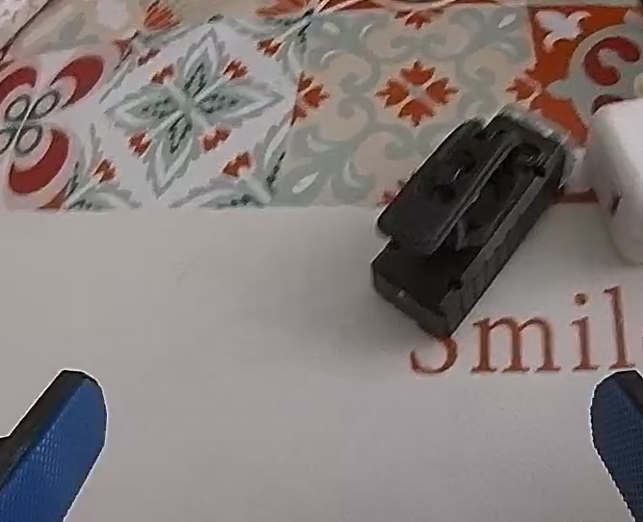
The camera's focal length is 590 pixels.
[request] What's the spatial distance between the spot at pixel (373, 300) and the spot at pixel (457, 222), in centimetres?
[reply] That's roughly 4.8 centimetres.
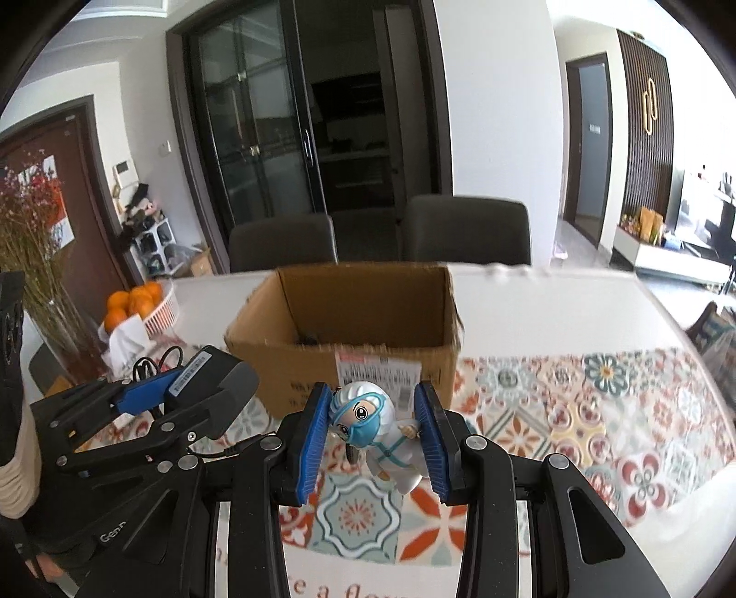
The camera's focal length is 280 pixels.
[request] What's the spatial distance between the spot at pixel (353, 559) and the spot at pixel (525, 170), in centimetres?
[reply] That's roughly 155.1 centimetres.
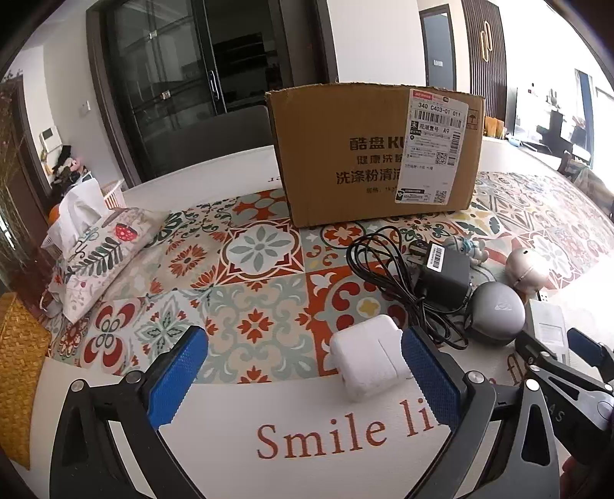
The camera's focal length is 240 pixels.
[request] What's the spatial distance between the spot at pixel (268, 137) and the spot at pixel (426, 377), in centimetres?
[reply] That's roughly 67.5 centimetres.
